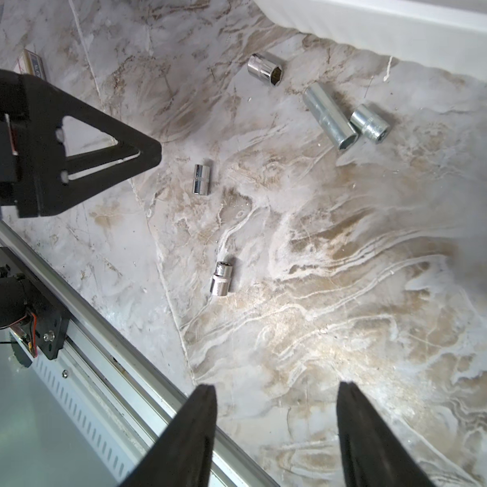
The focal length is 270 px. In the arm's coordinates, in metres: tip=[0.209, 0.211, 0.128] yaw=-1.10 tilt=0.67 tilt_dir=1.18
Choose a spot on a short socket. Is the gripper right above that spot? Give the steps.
Short socket: at (222, 276)
Going straight down, the gripper lands at: (353, 321)
Offset right in the picture ≈ -0.108 m
Offset up in the picture ≈ 0.027 m
Picture right, in the arm's axes = (cos(yaw), sin(yaw)) = (cos(-1.10), sin(-1.10)) = (0.454, -0.891)
Picture up, in the arm's axes = (-sin(yaw), cos(yaw)) = (0.891, 0.454)
Move = offset right × picture right + offset up × picture up = -0.108 × (0.454, -0.891) + 0.027 × (0.891, 0.454) = (-0.025, 0.108) m
New position = tip + move = (0.209, 0.211) + (-0.025, 0.108) = (0.184, 0.319) m
Length of the move = √((-0.025)² + 0.108²) = 0.111 m
Lined up (within 0.02 m)? 0.111 ≥ 0.02, so no
